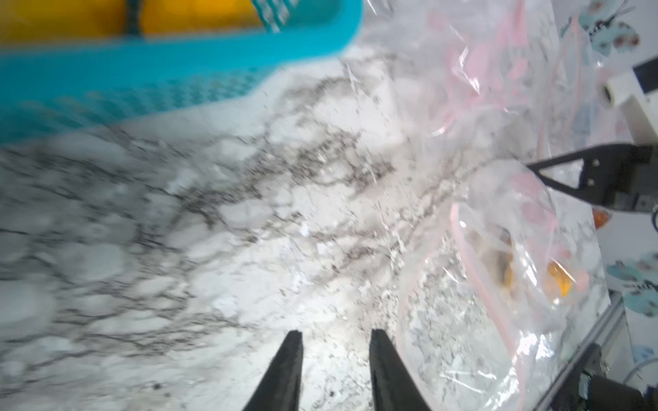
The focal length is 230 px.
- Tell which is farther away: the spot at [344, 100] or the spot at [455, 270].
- The spot at [455, 270].
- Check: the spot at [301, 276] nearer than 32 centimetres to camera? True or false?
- True.
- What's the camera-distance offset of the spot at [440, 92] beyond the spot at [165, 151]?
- 13.9 centimetres.
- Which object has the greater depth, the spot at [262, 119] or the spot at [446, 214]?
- The spot at [446, 214].
